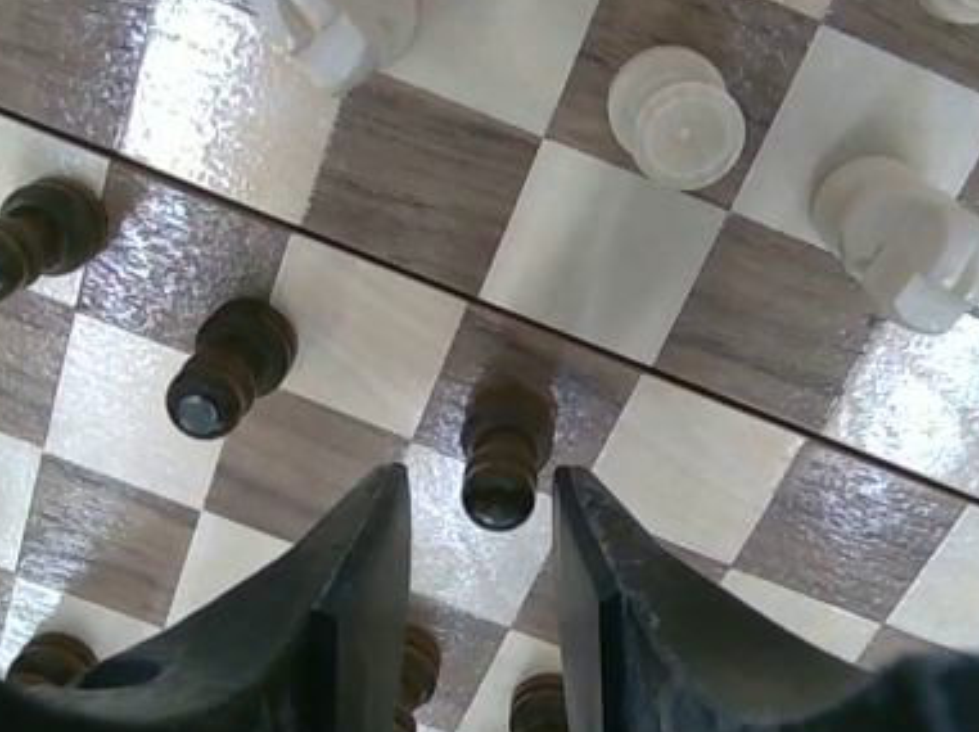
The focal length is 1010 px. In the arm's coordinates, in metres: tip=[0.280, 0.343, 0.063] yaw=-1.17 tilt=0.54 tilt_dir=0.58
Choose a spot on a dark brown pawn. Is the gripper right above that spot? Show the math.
Dark brown pawn: pixel (507, 430)
Where the gripper would land: (473, 496)
Error right in the image ≈ 0.003 m
Error up in the image ≈ 0.005 m
Image right, in the arm's axes = (cos(yaw), sin(yaw)) = (cos(-1.17), sin(-1.17)) = (0.390, -0.921)
Image up, in the arm's axes = (-sin(yaw), cos(yaw)) = (0.921, 0.390)
Move = error right * image right + error up * image up = 0.003 * (0.390, -0.921) + 0.005 * (0.921, 0.390) = (0.006, -0.001) m
Goal = tip + move = (0.280, 0.343) + (0.006, -0.001) = (0.286, 0.342) m
Distance to move = sqrt(0.006^2 + (-0.001)^2) = 0.006 m
Lined up (within 0.02 m)? 0.006 < 0.02, so yes
